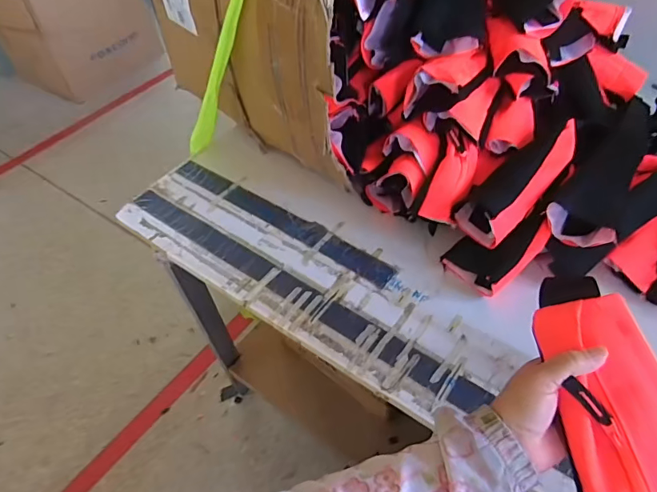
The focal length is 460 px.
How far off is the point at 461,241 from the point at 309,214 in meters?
0.257

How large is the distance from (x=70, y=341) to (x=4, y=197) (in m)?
0.840

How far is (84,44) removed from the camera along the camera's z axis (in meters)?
2.195

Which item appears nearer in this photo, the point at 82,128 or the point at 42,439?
the point at 42,439

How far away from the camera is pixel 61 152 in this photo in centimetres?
208.6

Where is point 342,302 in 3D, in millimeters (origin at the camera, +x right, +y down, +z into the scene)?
(23, 81, 647)

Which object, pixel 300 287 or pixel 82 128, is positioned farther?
pixel 82 128

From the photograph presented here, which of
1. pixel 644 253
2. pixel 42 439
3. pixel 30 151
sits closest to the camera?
pixel 644 253

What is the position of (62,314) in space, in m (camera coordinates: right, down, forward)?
(-0.834, 0.220, 1.525)

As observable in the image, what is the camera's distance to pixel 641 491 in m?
0.317

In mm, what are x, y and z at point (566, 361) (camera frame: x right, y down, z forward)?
(188, 91, 346)

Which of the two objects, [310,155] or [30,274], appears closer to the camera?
[310,155]

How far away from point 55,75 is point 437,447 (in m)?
2.438

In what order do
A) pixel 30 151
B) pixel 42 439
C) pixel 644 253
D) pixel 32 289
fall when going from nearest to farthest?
pixel 644 253, pixel 42 439, pixel 32 289, pixel 30 151

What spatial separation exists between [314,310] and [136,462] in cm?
91.2

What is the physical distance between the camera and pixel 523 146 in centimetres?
66.7

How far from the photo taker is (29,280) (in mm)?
1607

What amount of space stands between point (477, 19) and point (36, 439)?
1472 millimetres

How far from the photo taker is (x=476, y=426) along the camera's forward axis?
1.161ft

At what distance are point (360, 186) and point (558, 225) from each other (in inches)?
11.42

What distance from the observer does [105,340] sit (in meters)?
1.468

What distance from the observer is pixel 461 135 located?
65.1 cm

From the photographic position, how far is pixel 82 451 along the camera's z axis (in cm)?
127.7
